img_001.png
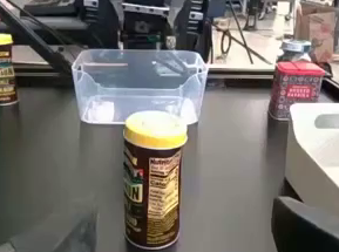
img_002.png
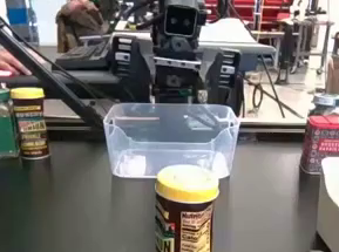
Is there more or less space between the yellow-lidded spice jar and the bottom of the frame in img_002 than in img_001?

less

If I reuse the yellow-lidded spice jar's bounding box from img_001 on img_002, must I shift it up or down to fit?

down

